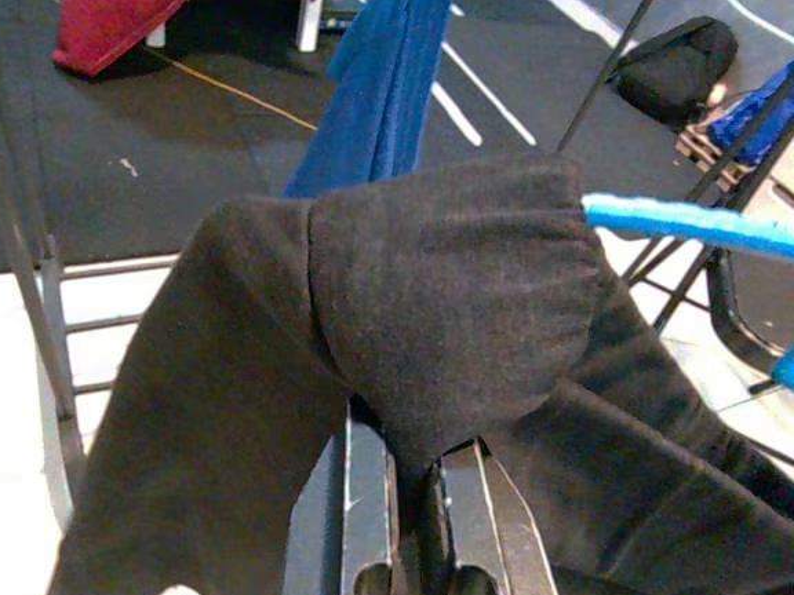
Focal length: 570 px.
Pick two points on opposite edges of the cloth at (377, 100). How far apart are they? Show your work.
True size ≈ 9.1 cm
Opposite edges: (338, 87), (425, 118)
Size in pixels = √((425 − 338)² + (118 − 87)²) = 92 px
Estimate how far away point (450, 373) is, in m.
0.083
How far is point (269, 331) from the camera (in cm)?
11.2
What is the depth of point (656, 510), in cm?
11.6
